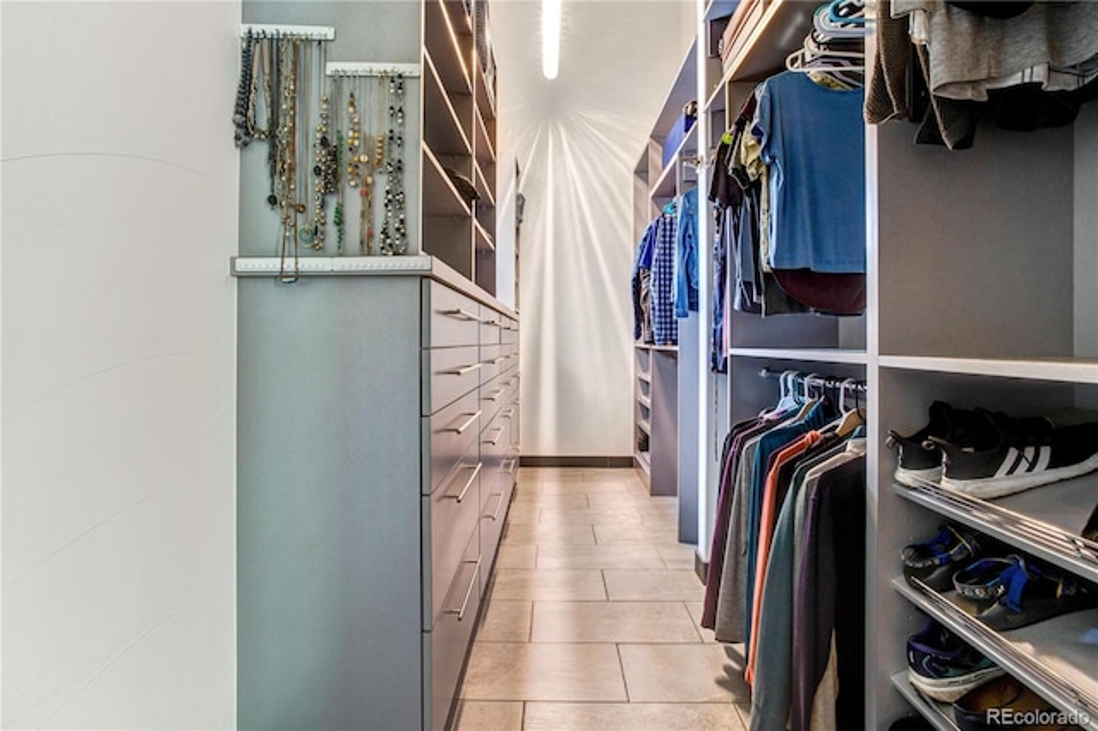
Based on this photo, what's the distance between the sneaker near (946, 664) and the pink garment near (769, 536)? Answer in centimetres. Roughly 50.1 cm.
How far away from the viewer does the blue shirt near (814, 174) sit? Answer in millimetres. About 1904 mm from the camera.
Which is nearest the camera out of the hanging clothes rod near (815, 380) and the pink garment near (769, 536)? It's the pink garment.
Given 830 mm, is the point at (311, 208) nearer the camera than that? no
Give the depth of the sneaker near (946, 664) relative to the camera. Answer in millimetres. Approximately 1447 mm.
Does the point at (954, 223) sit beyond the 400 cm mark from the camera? no
